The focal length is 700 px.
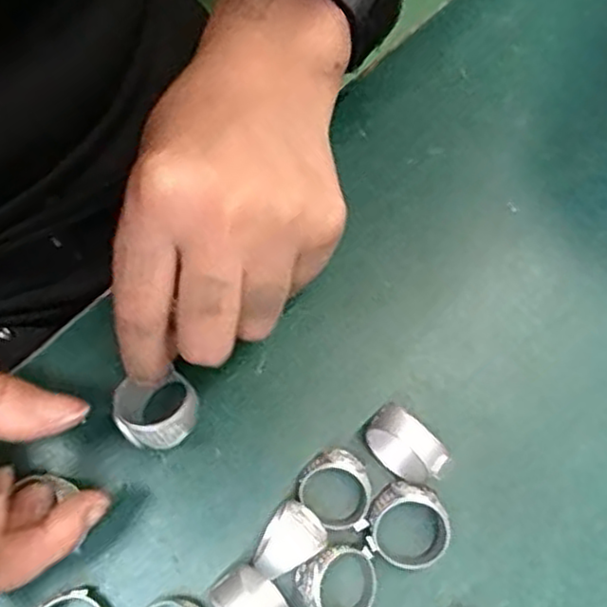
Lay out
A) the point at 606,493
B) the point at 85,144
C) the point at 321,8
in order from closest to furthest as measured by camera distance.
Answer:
the point at 321,8, the point at 606,493, the point at 85,144

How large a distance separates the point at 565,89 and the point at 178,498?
0.223 meters

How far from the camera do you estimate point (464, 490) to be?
0.246 metres

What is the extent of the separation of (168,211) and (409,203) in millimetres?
122

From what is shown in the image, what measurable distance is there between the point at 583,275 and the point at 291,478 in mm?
136

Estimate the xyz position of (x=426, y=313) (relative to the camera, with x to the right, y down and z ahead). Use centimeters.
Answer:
(4.6, 0.4, 26.3)

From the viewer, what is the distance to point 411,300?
264 millimetres

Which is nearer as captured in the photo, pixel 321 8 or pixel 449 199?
pixel 321 8

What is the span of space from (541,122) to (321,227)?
0.136 metres

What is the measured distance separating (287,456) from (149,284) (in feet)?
0.297

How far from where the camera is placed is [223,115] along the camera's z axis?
0.659 ft

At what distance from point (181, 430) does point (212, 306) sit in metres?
0.048

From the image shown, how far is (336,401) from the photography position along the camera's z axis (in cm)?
25.2

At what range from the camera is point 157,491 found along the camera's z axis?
0.241 metres

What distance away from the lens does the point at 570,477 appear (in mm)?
250

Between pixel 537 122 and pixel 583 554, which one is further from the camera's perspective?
pixel 537 122

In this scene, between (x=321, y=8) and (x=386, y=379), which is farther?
(x=386, y=379)

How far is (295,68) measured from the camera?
0.222 m

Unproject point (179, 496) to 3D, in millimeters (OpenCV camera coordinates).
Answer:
(-42, 66, 241)

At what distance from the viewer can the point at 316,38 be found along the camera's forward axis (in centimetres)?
22.6

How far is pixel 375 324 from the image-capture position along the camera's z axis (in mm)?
260

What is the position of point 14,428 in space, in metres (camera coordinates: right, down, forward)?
(-0.077, 0.033, 0.189)

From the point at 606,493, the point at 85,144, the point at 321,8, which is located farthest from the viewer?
the point at 85,144
